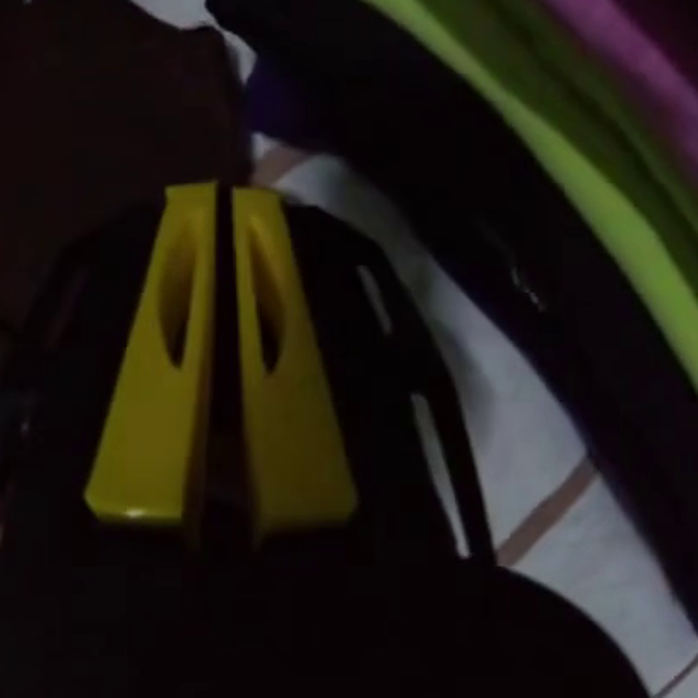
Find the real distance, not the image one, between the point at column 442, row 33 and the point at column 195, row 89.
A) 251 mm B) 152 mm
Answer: B)
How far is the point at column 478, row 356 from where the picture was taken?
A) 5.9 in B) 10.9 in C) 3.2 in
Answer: B)
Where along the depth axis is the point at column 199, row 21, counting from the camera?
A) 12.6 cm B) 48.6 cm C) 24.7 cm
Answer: C)
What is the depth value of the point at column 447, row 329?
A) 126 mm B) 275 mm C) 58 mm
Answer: B)
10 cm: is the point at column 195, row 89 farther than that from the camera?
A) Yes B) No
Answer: A)
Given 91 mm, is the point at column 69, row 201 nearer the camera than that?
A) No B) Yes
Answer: A)
